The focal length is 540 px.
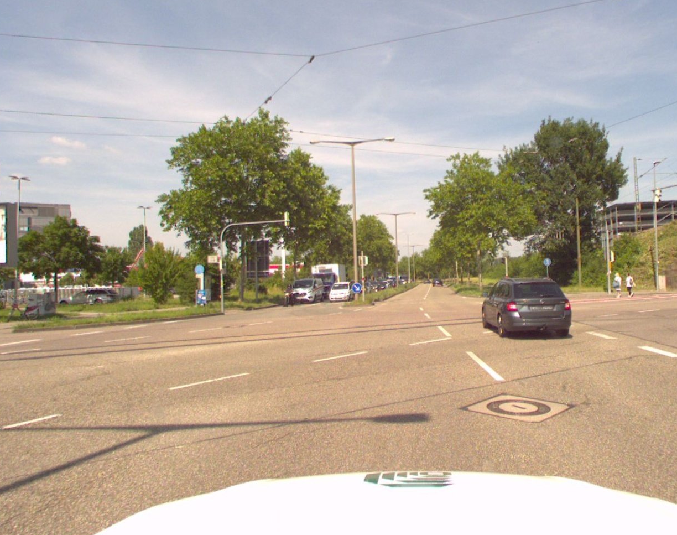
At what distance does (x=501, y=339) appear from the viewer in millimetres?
12198

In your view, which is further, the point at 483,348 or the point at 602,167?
the point at 602,167

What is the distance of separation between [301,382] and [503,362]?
353 cm

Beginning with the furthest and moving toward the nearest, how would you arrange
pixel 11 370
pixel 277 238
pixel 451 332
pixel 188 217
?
1. pixel 277 238
2. pixel 188 217
3. pixel 451 332
4. pixel 11 370

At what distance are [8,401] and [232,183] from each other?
100 ft

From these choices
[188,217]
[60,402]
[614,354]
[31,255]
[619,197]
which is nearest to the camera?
[60,402]

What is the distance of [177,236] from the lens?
38.3 m

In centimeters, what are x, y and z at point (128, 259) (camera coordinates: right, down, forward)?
(-2776, -102, 7638)

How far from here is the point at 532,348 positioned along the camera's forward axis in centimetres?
1058

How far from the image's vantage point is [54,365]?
11026mm

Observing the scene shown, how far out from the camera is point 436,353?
10.4 metres

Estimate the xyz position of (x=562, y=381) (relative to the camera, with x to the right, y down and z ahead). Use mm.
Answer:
(3187, 1591, 7250)

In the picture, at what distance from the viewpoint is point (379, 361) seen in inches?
380

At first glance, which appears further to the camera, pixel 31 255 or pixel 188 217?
pixel 31 255

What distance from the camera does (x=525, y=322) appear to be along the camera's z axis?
38.0 ft

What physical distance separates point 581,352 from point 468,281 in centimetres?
5759

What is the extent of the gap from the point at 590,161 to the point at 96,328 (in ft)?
155

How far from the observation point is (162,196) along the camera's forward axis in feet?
124

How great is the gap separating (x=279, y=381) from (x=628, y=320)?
12.6m

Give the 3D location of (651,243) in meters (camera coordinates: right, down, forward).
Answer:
(29.17, -2.22, 46.66)

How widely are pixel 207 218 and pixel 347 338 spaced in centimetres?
2451

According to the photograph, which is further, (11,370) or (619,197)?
(619,197)

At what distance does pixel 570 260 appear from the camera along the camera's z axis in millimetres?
52791
